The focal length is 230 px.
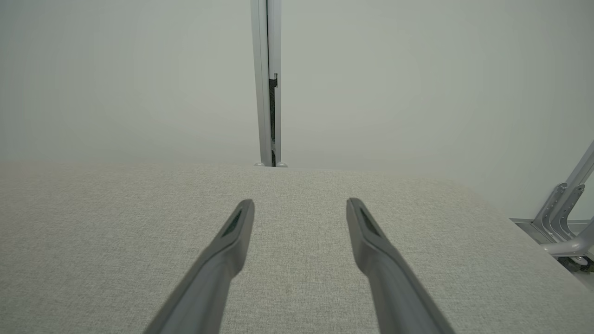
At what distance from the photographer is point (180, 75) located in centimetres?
59.4

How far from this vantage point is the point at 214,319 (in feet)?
0.214

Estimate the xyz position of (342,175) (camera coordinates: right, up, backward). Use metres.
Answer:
(0.085, -0.018, -0.422)

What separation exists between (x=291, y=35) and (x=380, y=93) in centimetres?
27.3

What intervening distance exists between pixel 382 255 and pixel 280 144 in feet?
2.064

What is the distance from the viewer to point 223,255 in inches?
3.08

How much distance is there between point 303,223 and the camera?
28.5 cm

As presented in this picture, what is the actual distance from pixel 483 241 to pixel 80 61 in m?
0.926

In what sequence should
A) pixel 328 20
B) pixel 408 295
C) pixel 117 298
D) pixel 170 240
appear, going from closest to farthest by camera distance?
pixel 408 295, pixel 117 298, pixel 170 240, pixel 328 20

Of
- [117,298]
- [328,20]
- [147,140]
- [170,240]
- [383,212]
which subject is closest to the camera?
[117,298]

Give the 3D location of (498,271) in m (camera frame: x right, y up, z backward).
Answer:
(0.220, -0.115, -0.240)

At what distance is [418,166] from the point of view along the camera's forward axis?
70.2cm

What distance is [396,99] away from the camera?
612 mm

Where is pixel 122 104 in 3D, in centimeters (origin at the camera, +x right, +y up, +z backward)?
(-48.4, 17.3, -62.7)

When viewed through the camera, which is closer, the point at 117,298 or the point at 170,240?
the point at 117,298

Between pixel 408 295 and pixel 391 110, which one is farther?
pixel 391 110

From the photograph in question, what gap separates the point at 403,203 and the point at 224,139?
51.8 cm

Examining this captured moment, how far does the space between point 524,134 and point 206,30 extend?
915mm

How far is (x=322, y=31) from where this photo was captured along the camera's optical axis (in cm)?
54.7

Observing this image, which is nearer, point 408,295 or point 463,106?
point 408,295

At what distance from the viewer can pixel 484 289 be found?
21.9 centimetres

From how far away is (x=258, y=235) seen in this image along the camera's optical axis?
10.34 inches

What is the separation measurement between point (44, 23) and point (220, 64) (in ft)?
1.460
